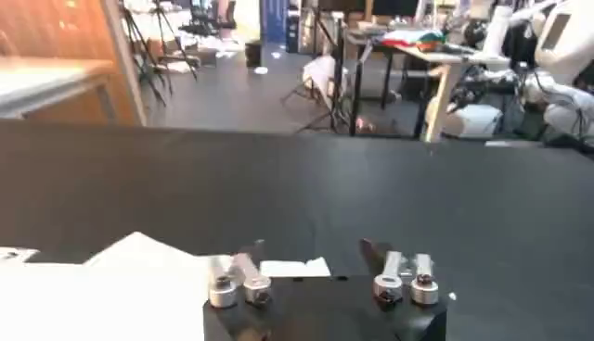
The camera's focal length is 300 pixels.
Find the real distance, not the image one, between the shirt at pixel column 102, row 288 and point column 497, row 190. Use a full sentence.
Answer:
Going straight from the shirt at pixel column 102, row 288 to point column 497, row 190 covers 44.3 centimeters.
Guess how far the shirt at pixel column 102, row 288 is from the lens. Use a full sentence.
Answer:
The camera is separated from the shirt at pixel column 102, row 288 by 23.8 centimeters.
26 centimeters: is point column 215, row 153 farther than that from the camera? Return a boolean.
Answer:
true
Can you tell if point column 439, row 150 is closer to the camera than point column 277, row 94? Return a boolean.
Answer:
true
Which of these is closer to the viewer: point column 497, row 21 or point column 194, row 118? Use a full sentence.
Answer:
Out of point column 497, row 21 and point column 194, row 118, closest to the camera is point column 497, row 21.
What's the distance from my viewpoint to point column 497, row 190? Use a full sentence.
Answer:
Point column 497, row 190 lies at roughly 38.6 centimeters from the camera.
